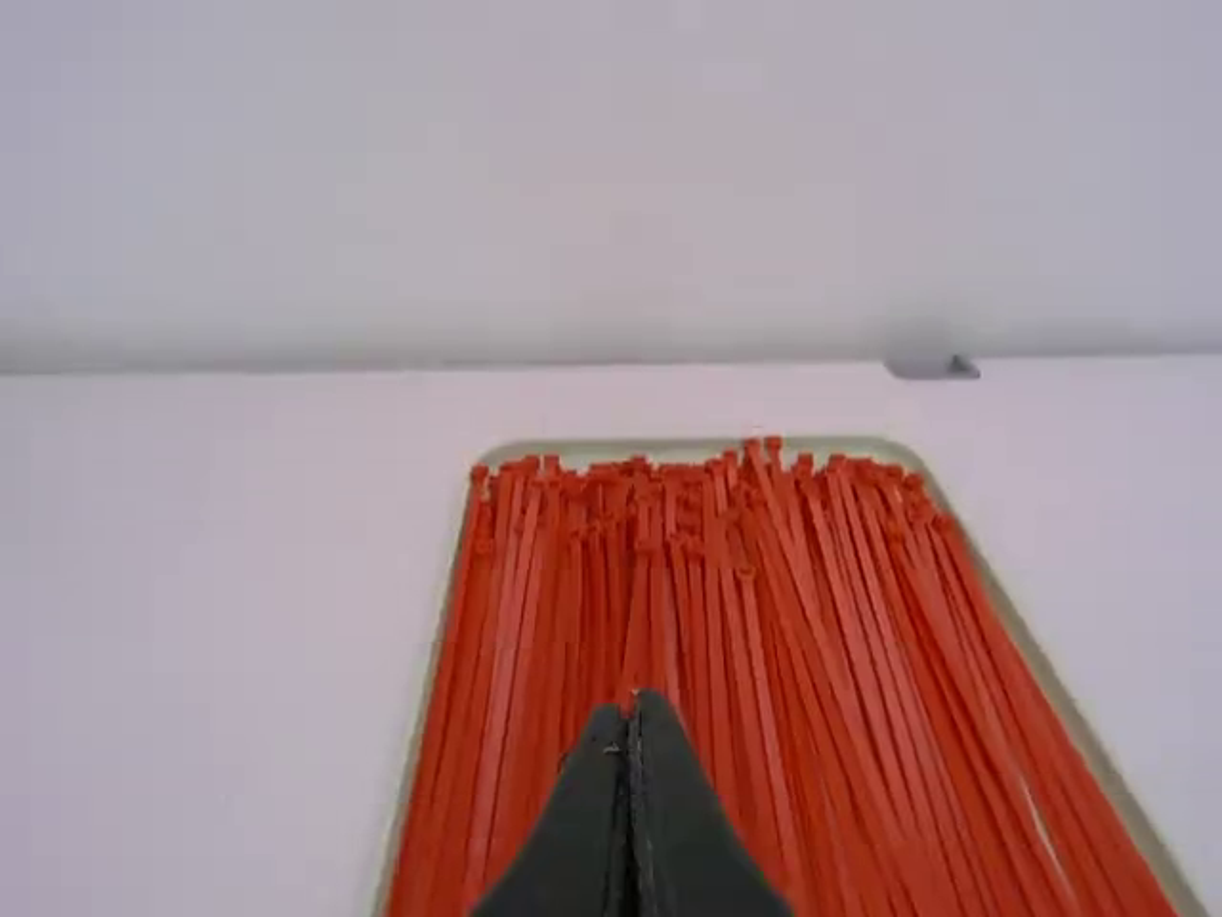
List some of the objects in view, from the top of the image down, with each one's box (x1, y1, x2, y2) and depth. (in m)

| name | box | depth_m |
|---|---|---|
| red zip tie | [407, 464, 521, 915] | 0.239 |
| red zip tie | [703, 474, 741, 825] | 0.271 |
| red zip tie | [831, 474, 959, 911] | 0.297 |
| red zip tie | [521, 476, 565, 821] | 0.284 |
| red zip tie | [464, 481, 540, 906] | 0.343 |
| red zip tie | [561, 481, 588, 749] | 0.293 |
| red zip tie | [485, 483, 552, 885] | 0.257 |
| red zip tie | [859, 485, 995, 913] | 0.245 |
| red zip tie | [745, 508, 901, 913] | 0.306 |
| red zip tie | [934, 518, 1174, 915] | 0.244 |
| red zip tie | [586, 518, 615, 705] | 0.315 |
| red zip tie | [710, 523, 783, 883] | 0.257 |
| red zip tie | [684, 535, 712, 774] | 0.319 |
| red zip tie | [747, 539, 848, 913] | 0.245 |
| red zip tie | [617, 541, 651, 709] | 0.308 |
| red zip tie | [901, 548, 1075, 913] | 0.244 |

